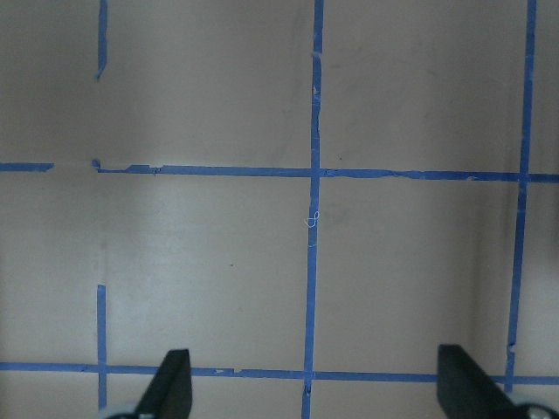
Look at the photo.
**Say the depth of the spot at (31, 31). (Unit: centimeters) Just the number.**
46.0

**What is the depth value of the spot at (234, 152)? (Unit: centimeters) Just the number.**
46.7

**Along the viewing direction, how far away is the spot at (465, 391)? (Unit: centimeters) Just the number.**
12.2

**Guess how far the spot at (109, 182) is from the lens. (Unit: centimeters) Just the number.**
47.1

